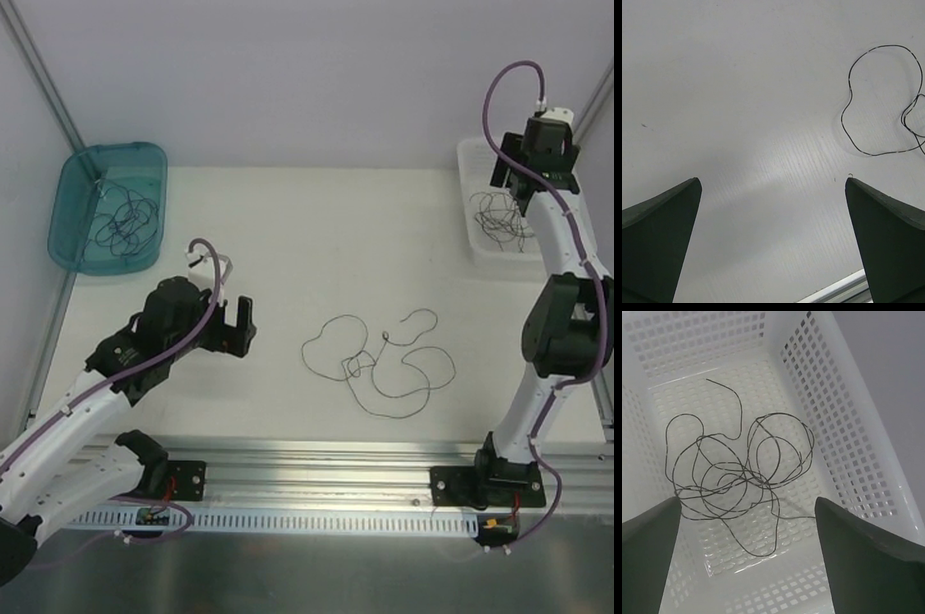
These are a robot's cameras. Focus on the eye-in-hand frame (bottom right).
> Does aligning the hand with the white perforated plastic basket near <842, 433> involve moving right?
Yes
> By how much should the gripper move forward to bring its tips level with the white perforated plastic basket near <842, 433>?
155 mm
